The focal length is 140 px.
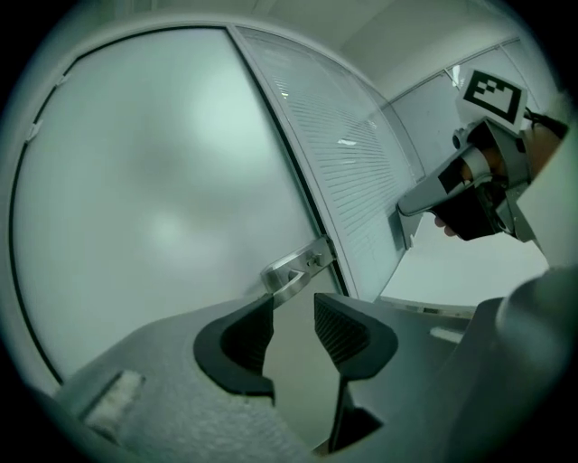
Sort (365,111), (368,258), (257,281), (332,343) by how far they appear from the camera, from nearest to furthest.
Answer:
(332,343) < (257,281) < (368,258) < (365,111)

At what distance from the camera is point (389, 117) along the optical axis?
1.073 meters

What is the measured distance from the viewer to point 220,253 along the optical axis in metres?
0.227

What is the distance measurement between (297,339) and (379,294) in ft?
1.208

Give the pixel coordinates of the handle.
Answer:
(293,273)

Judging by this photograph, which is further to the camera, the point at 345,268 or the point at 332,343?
the point at 345,268

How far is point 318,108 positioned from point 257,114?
28.5cm

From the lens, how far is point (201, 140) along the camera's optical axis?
0.230 m

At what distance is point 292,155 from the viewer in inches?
13.08

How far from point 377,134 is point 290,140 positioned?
0.801 metres

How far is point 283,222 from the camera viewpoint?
29.9 centimetres

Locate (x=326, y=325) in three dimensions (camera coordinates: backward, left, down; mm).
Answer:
(-79, -24, 65)

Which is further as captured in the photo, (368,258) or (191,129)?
(368,258)

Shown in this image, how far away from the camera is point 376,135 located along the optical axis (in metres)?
0.681

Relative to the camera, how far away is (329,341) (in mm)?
75

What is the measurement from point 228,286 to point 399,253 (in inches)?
29.01

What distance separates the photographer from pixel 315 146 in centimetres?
37.8

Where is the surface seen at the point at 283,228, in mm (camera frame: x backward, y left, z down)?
(-297, 16, -3)
